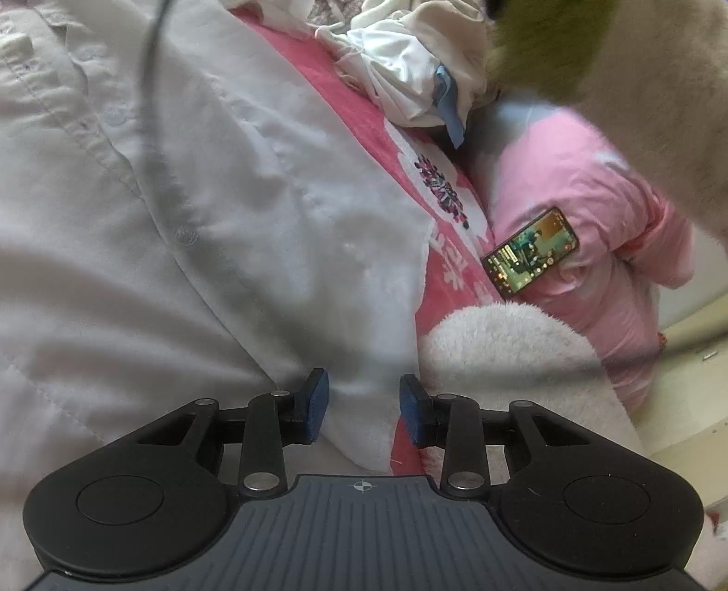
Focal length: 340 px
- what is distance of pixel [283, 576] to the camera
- 3.7 cm.
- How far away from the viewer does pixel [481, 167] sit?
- 57.4 cm.
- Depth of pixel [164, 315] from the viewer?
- 10.6 cm.
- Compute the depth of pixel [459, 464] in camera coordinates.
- 6.6 cm.
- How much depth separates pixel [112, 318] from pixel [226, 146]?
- 6.8 cm.
